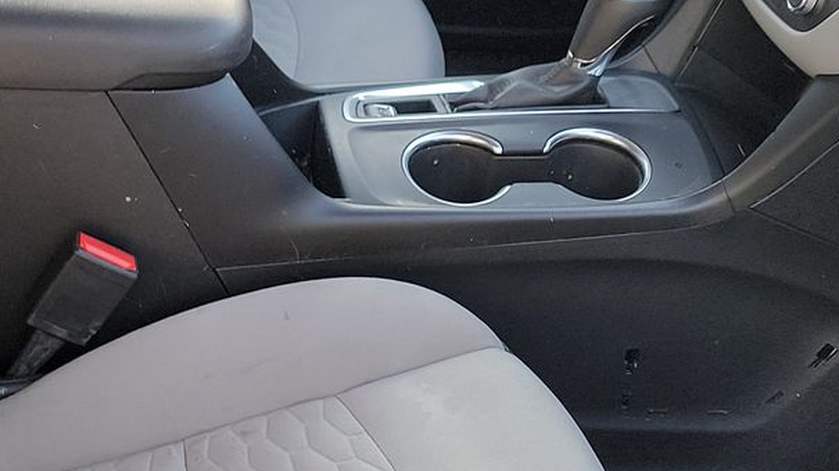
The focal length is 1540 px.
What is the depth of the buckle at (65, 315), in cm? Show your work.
Edge pixels: (113, 244), (27, 380)
Real size: about 11.0 cm
Apparent size = sqrt((113 - 27)^2 + (380 - 244)^2) = 161 px
Depth = focal length * real size / apparent size = 1540 * 11.0 / 161 = 105.2 cm
